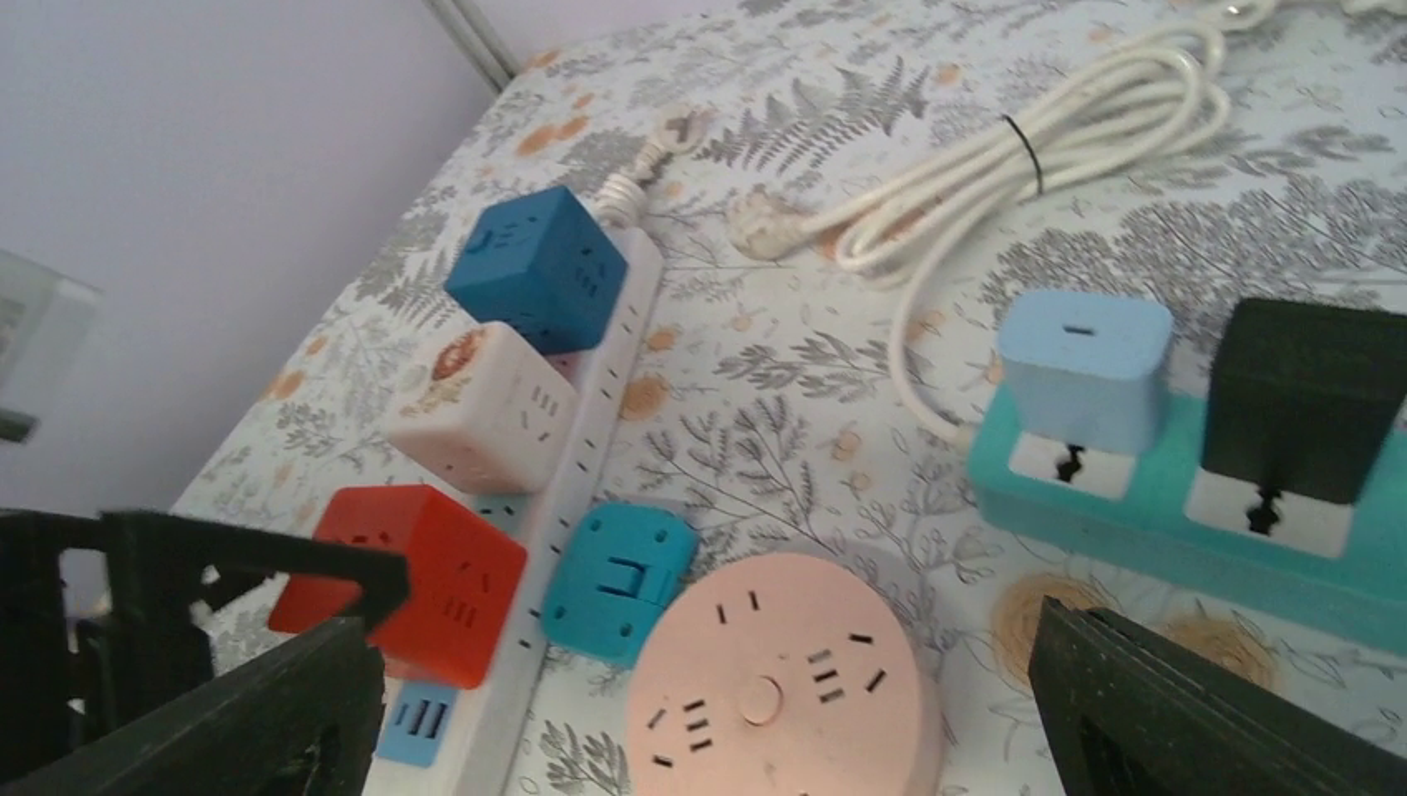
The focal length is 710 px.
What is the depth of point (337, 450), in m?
0.478
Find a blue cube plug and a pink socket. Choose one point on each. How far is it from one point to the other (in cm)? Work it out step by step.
Blue cube plug: at (628, 556), depth ≈ 29.7 cm
Pink socket: at (783, 697), depth ≈ 22.2 cm
Offset in the image plane ≈ 6.3 cm
Depth offset = 29.7 - 22.2 = 7.5 cm
Distance = √(offset in the image plane² + depth offset²) = √(6.3² + 7.5²) = 9.8 cm
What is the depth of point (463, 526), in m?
0.270
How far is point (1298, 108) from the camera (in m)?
0.290
